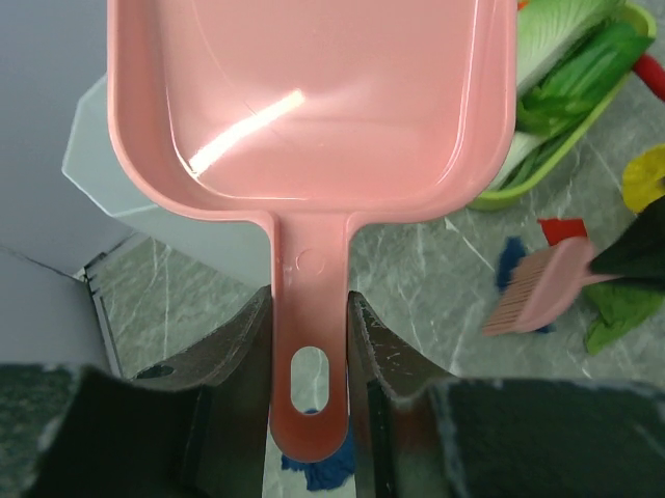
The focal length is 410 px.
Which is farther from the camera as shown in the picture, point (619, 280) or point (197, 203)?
point (619, 280)

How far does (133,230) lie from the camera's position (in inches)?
27.44

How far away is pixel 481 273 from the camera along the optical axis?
0.51m

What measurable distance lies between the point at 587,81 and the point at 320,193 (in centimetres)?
43.0

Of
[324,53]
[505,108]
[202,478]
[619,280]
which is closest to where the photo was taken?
[202,478]

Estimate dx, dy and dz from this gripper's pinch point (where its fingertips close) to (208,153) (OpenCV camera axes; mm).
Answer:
(-43, -57, 14)

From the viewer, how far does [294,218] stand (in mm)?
140

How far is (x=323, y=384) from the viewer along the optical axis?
50.4cm

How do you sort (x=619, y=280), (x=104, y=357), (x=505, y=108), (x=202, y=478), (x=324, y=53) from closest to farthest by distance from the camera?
1. (x=202, y=478)
2. (x=505, y=108)
3. (x=324, y=53)
4. (x=619, y=280)
5. (x=104, y=357)

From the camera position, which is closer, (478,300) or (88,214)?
(478,300)

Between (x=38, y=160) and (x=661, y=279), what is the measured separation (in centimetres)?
68.9

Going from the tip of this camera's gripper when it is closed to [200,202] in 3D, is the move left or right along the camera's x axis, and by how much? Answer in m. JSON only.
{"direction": "left", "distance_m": 0.042}

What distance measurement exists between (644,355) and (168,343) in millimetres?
590

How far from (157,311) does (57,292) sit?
0.17 metres

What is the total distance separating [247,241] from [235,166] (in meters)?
0.20

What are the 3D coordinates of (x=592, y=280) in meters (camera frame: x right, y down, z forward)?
(0.231, 0.026, 0.355)

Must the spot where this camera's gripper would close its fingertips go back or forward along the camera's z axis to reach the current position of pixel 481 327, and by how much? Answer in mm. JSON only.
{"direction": "forward", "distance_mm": 332}

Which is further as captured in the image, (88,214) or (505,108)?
(88,214)

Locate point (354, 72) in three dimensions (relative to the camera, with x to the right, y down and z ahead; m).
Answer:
(0.009, -0.071, 0.159)

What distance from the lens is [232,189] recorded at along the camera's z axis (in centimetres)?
16.4

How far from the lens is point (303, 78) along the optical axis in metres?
0.16

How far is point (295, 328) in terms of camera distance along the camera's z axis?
13.6 cm

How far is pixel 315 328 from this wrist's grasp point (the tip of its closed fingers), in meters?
0.01

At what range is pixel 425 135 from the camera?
0.16 meters

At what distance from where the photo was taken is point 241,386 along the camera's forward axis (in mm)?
80

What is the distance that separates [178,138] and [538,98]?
0.44m

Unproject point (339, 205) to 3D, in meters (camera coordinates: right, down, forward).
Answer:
(0.003, -0.017, 0.155)
